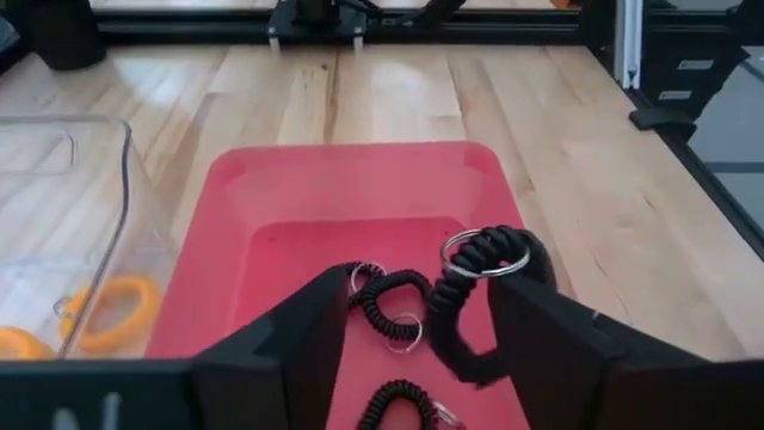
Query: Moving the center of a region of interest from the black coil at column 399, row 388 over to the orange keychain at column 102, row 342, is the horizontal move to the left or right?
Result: Left.
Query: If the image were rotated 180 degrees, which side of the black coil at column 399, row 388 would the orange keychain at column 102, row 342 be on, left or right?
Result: Right.
